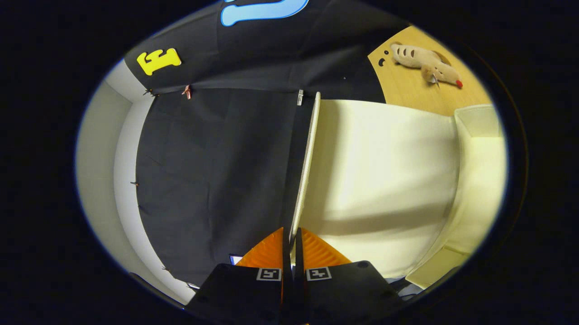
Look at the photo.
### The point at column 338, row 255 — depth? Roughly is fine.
82 mm.

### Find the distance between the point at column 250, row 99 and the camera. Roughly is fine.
729 mm.

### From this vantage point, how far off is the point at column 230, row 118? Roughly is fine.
707 mm.

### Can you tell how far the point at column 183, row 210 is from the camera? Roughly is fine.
611 mm.

